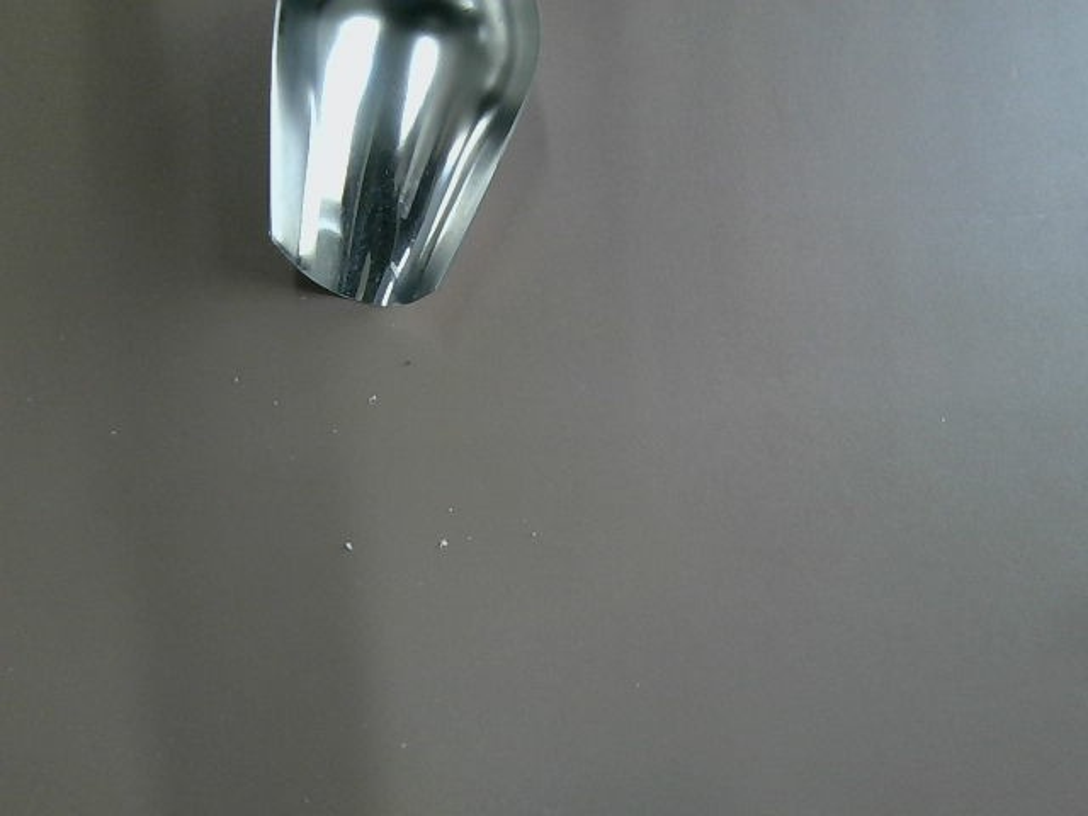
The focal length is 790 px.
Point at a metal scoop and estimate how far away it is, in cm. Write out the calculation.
Location: (398, 136)
Edge pixels: (269, 153), (504, 153)
Size in pixels = 504 - 269 = 235 px
Physical size ≈ 8.8 cm
Distance from the camera = focal length × physical size / size in pixels = 790 × 8.8 / 235 = 29.6 cm
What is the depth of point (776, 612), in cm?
33.9
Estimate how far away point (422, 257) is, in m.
0.310
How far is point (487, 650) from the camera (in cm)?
33.2
